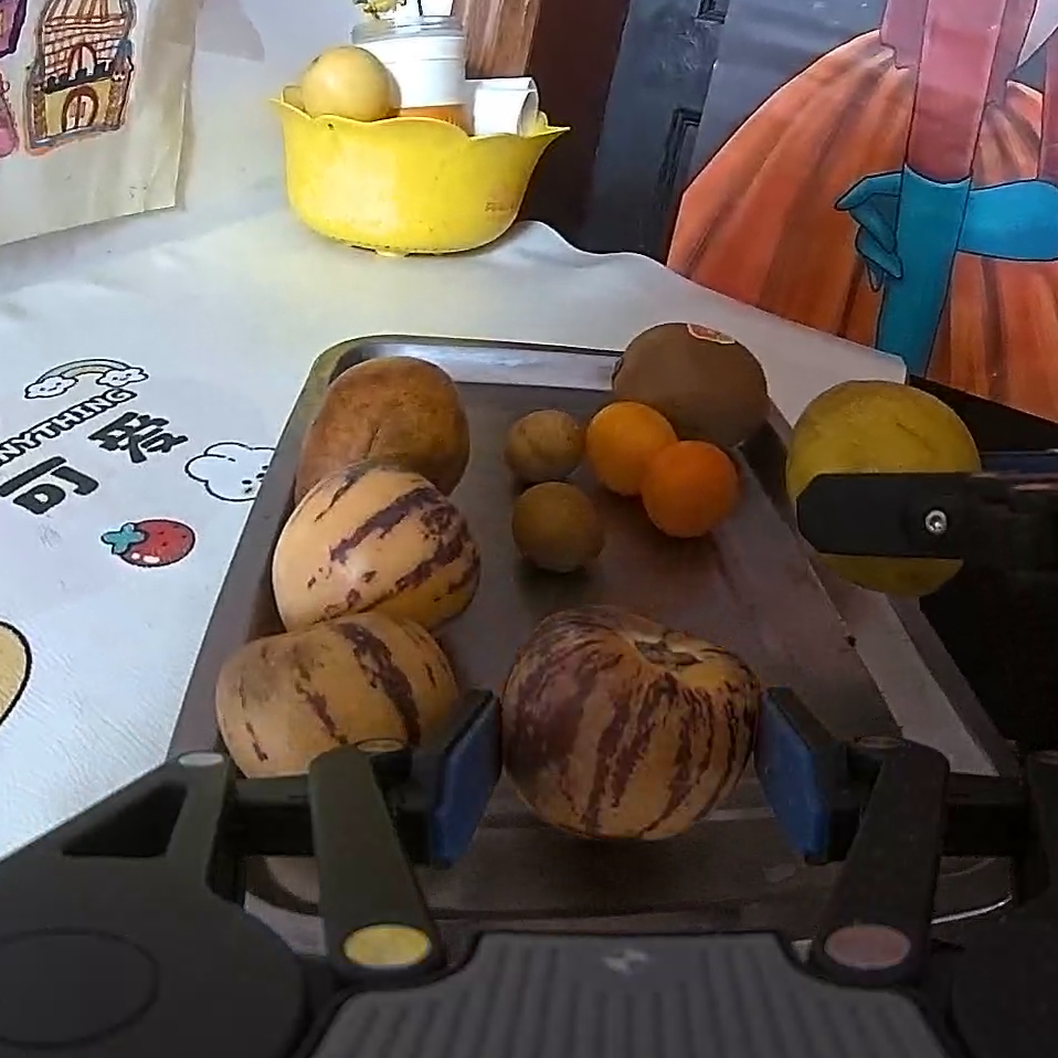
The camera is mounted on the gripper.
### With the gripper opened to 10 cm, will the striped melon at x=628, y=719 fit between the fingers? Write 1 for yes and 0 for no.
1

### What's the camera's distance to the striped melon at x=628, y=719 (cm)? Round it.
13 cm

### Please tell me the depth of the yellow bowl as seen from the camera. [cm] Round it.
47 cm

